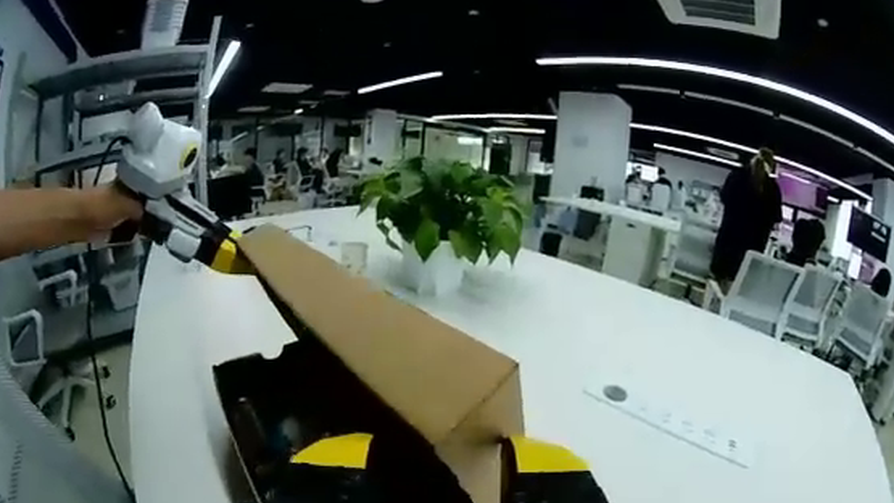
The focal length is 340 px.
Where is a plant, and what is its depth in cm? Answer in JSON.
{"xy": [463, 205], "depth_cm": 64.7}
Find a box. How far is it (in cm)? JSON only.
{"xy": [377, 366], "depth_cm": 12.7}
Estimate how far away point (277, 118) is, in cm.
547.0
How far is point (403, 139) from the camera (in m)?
5.814
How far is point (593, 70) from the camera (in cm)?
400.4
